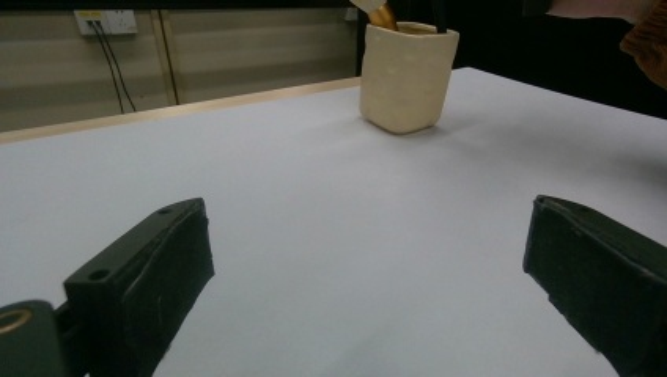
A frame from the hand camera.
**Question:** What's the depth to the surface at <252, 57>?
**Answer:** 152.8 cm

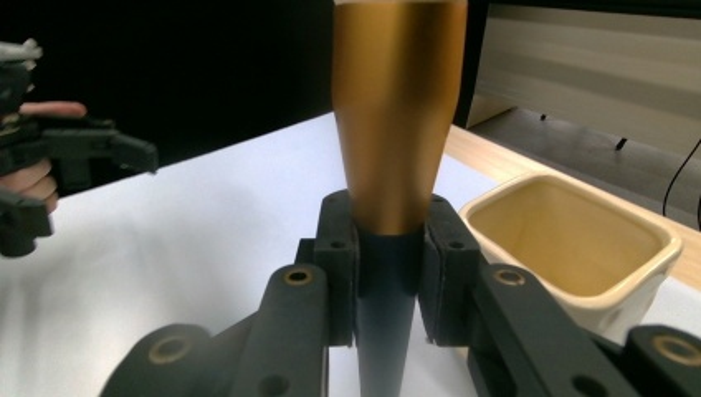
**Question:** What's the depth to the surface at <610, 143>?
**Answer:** 163.9 cm

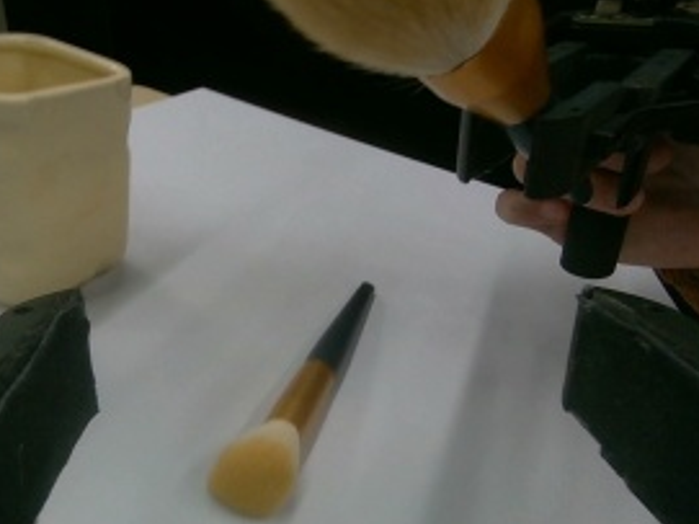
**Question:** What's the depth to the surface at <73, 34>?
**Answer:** 113.5 cm

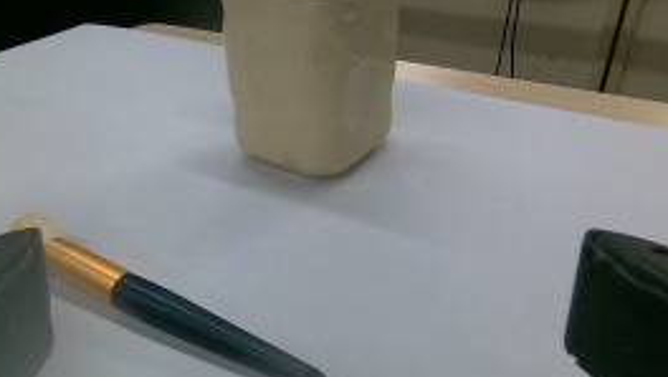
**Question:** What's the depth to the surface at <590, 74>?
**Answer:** 143.5 cm

